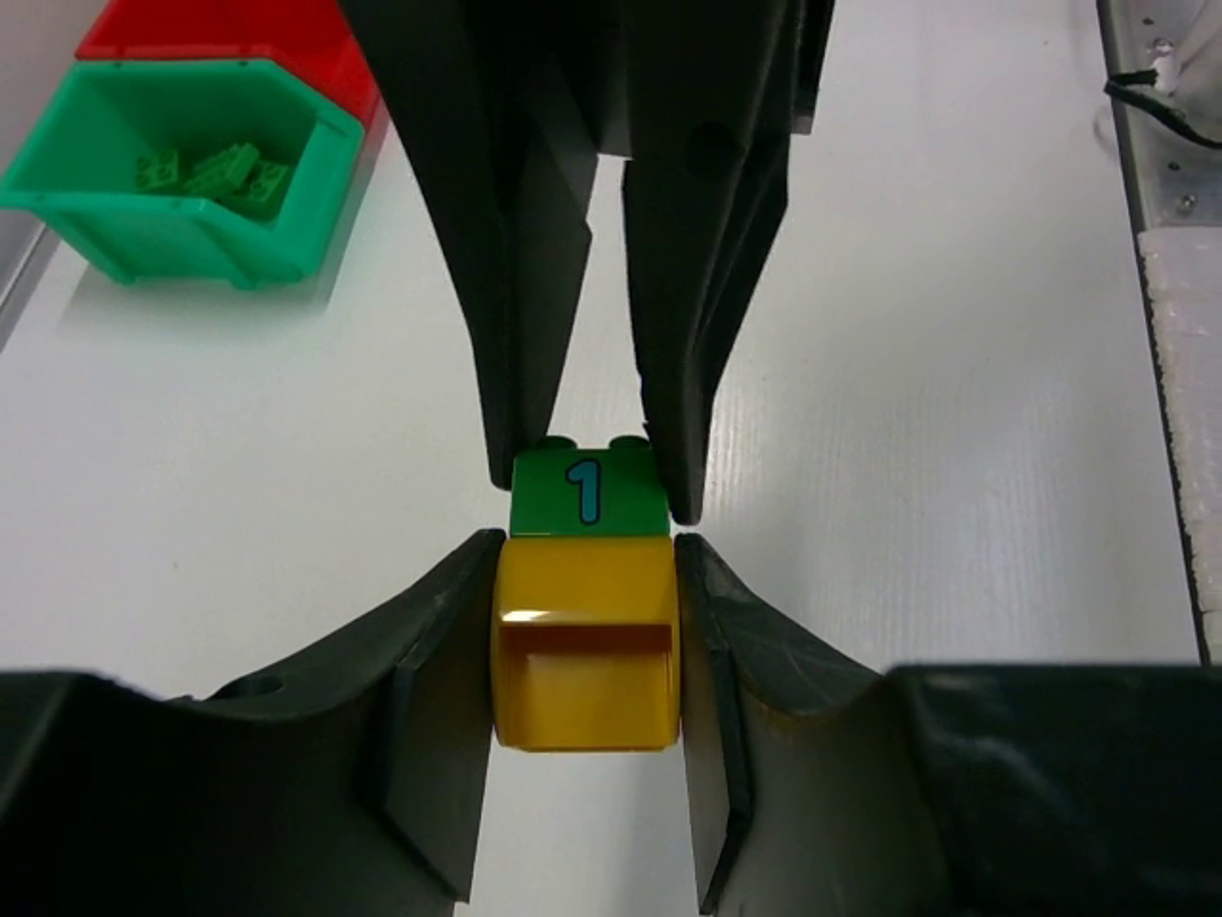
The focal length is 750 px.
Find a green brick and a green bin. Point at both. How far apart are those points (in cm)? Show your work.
Green brick: at (569, 491), depth ≈ 14.9 cm
Green bin: at (117, 113), depth ≈ 49.3 cm
Difference across the image ≈ 40.5 cm
Depth difference = 49.3 - 14.9 = 34.4 cm
Straight-line distance = √(difference across the image² + depth difference²) = √(40.5² + 34.4²) = 53.1 cm
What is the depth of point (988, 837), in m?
0.031
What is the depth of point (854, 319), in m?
0.414
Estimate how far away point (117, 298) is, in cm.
49.0
